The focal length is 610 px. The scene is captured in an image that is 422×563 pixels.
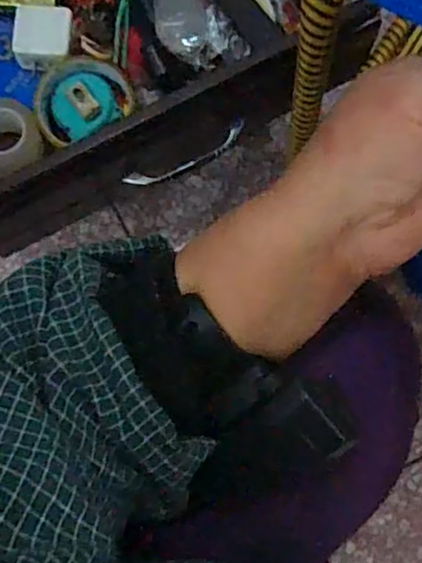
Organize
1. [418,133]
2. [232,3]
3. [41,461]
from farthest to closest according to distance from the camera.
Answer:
1. [232,3]
2. [418,133]
3. [41,461]

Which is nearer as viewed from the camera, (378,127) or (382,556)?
(378,127)

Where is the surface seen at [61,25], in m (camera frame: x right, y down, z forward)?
(-0.135, -0.232, 0.562)

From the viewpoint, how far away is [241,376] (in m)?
0.245

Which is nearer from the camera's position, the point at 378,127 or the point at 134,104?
the point at 378,127

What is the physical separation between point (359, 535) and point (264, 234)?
506mm

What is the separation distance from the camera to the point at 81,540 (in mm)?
183

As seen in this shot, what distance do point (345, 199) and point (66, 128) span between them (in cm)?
39.5

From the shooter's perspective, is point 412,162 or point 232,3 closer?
point 412,162

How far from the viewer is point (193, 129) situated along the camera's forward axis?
0.547 m

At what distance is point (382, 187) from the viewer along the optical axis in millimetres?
216

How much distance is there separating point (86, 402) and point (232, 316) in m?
0.062

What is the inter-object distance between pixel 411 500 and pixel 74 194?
454 millimetres

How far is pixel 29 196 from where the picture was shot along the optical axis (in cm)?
50.3

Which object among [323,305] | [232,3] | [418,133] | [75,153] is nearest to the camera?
[418,133]

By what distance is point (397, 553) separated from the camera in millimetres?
612

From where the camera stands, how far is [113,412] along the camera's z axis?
0.745 ft

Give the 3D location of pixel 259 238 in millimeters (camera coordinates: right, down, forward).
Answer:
(17, -15, 216)

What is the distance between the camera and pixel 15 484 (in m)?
0.177

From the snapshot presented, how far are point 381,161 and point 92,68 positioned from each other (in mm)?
405

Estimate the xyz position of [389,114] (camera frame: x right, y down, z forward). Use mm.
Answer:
(63, -59, 214)

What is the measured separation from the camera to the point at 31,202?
0.507m

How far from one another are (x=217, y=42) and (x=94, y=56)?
0.114 meters
